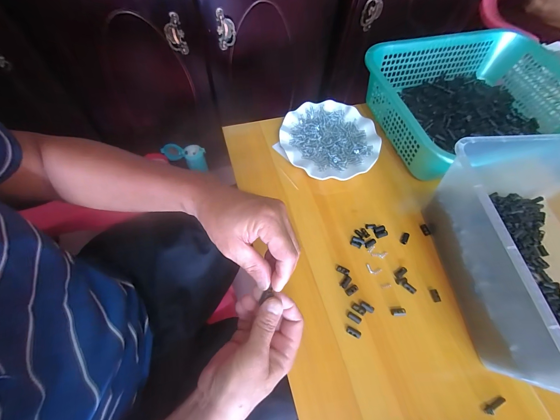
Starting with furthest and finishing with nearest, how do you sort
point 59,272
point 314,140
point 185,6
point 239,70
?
point 239,70
point 185,6
point 314,140
point 59,272

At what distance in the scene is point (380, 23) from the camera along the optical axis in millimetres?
666

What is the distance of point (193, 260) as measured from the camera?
46.5 cm

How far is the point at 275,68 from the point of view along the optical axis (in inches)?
29.43

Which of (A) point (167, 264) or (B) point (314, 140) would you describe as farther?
(B) point (314, 140)

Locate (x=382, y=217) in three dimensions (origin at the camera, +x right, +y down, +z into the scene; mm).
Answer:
(171, 12, 439)

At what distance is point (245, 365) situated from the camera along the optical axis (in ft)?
0.81

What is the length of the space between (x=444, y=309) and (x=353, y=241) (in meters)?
0.15

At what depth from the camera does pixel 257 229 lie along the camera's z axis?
25.2cm

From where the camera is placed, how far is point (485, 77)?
62.8cm

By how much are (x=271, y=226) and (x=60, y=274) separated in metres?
0.25

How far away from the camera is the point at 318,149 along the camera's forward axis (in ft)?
1.60

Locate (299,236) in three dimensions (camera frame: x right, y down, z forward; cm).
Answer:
(3.2, 4.2, 42.3)

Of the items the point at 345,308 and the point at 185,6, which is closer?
the point at 345,308

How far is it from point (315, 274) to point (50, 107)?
29.19 inches

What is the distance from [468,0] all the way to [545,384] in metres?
0.83

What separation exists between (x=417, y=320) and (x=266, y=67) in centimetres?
71.0

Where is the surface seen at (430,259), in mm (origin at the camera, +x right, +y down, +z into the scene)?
(236, 77, 413)

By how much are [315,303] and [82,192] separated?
13.21 inches

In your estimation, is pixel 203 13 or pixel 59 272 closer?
pixel 59 272

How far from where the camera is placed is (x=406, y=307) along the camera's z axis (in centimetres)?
37.3

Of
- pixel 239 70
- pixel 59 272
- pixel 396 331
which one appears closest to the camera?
pixel 59 272

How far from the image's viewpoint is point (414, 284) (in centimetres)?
38.9
